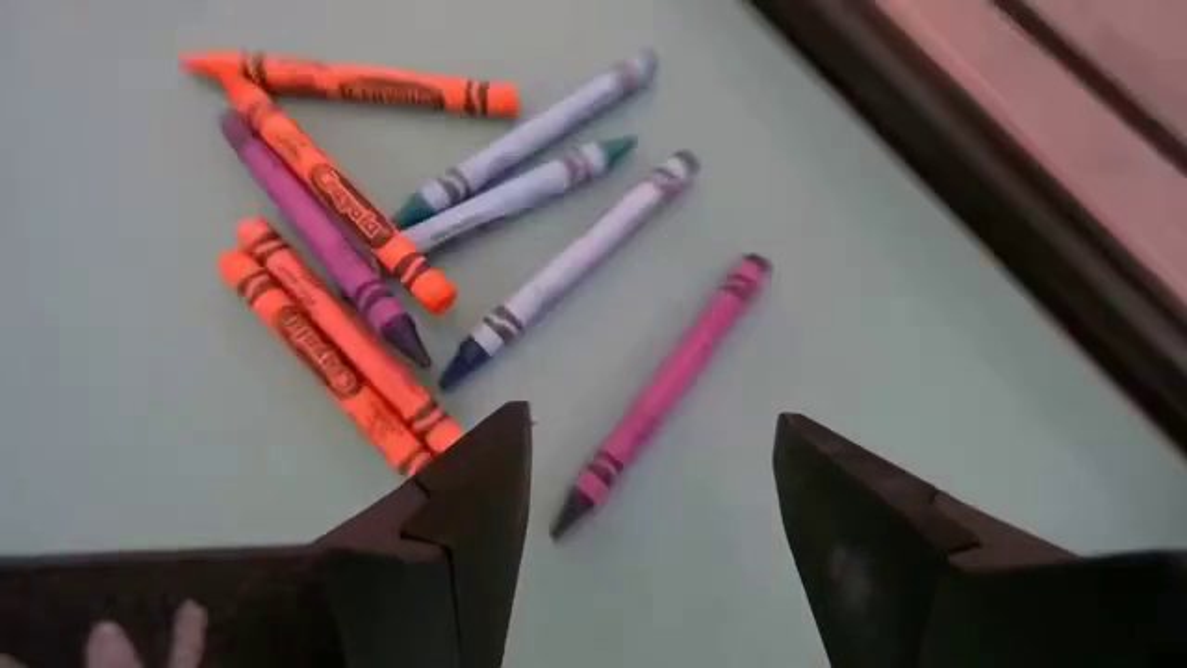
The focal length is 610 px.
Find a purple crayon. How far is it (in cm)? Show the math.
Location: (744, 284)
Opposite edges: (554, 538), (762, 258)
Size in pixels = sqrt((762 - 554)^2 + (538 - 258)^2) = 349 px
Physical size: about 9.2 cm
Depth = focal length * physical size / size in pixels = 610 * 9.2 / 349 = 16.1 cm
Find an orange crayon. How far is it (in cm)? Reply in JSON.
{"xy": [427, 281], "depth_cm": 14.8}
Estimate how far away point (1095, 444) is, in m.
0.165
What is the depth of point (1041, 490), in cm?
16.0
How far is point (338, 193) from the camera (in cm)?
15.3
